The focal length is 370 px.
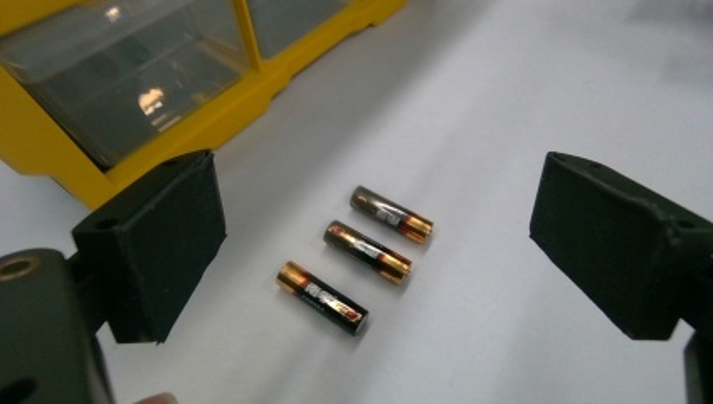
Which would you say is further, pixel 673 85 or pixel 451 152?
pixel 673 85

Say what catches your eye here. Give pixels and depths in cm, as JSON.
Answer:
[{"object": "yellow drawer cabinet", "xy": [126, 127], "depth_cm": 20.0}, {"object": "batteries", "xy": [365, 256], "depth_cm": 19.3}]

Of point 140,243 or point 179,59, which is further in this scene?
point 179,59

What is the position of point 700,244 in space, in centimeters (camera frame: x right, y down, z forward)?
(5.8, 0.7, 6.1)

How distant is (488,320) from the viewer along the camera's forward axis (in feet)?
0.604

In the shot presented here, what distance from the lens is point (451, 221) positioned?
0.709 ft

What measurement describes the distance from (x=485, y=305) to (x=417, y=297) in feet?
0.114

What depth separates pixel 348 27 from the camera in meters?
0.307

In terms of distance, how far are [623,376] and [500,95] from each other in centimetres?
19.8

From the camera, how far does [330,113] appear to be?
0.269 meters

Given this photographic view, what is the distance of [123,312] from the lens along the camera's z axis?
6.7 centimetres

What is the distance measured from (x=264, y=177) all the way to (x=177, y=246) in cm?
16.3

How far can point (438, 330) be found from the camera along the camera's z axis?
182 millimetres

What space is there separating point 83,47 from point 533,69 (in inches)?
11.88

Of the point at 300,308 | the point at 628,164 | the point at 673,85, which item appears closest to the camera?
the point at 300,308

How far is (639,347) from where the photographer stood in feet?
0.579

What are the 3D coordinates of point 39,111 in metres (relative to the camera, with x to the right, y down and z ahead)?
(-0.135, -0.038, 0.154)

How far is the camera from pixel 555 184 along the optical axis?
0.088 m
